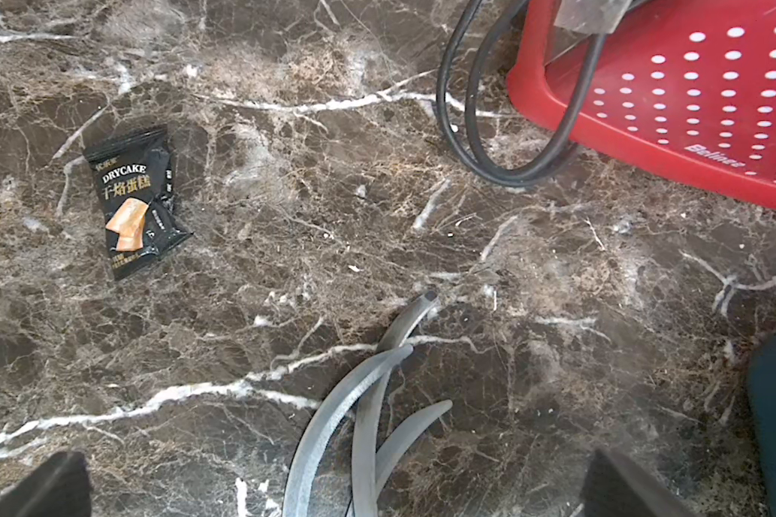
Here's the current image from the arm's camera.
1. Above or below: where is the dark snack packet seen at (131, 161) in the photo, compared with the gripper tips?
above
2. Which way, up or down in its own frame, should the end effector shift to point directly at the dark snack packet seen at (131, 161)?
down
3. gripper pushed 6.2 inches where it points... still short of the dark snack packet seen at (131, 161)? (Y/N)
Y
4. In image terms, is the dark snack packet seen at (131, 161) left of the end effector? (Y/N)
Y
